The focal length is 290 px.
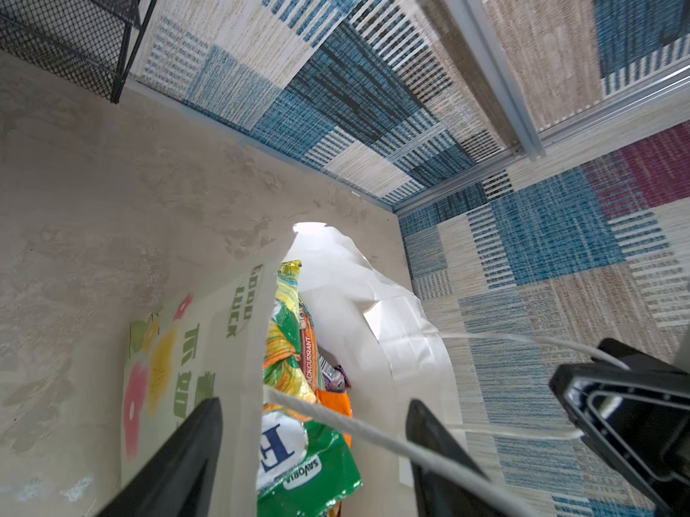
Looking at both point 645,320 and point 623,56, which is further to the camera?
point 645,320

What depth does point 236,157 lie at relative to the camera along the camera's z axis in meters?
0.501

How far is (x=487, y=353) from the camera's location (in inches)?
30.90

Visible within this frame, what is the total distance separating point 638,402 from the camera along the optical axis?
19.1cm

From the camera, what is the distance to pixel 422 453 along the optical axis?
8.0 centimetres

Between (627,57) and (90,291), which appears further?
(627,57)

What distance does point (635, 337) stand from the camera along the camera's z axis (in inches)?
24.67

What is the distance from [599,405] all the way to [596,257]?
62.2 cm

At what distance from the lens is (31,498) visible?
0.223 meters

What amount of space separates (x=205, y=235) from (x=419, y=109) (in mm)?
481

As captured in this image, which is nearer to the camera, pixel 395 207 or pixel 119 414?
pixel 119 414

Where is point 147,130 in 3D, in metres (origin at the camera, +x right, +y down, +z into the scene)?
(-0.289, -0.176, 0.386)

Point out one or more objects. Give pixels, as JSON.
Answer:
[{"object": "paper bag", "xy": [200, 357]}]

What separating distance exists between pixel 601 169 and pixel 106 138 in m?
0.925

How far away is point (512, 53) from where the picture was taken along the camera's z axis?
520 millimetres

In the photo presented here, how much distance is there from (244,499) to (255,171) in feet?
1.686

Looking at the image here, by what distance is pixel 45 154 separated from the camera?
28.6cm

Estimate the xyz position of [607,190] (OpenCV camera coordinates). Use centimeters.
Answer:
(54.7, -13.6, 67.6)
